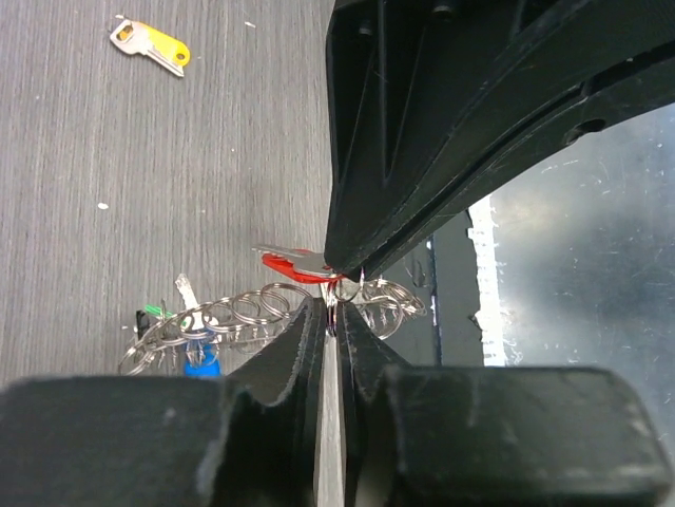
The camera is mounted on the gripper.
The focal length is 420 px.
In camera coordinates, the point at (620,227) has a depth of 44.7 cm.
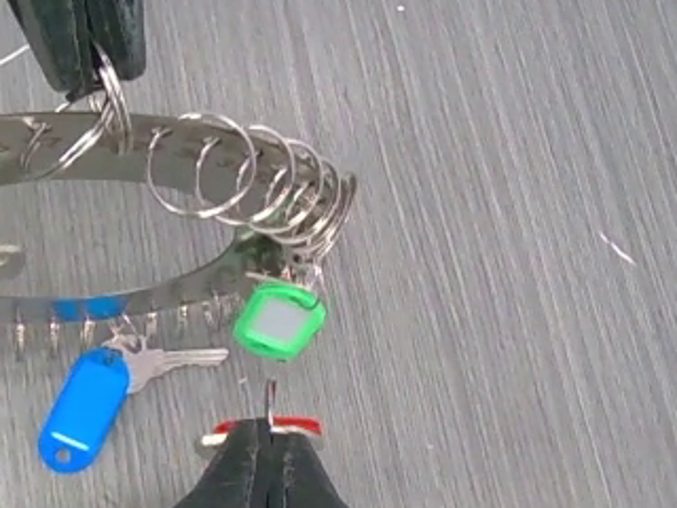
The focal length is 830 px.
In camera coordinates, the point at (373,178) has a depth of 38.7 cm.
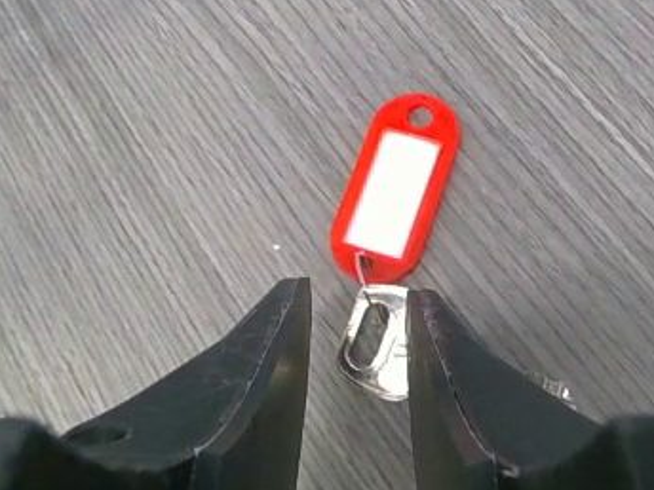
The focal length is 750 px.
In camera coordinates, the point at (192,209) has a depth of 18.6 cm.
